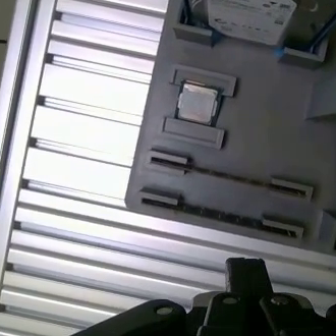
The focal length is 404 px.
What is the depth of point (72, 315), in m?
0.375
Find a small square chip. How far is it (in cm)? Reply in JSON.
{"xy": [196, 102], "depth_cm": 35.3}
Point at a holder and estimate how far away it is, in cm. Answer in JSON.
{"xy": [227, 178], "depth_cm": 36.1}
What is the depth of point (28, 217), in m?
0.371
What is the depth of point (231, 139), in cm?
36.2
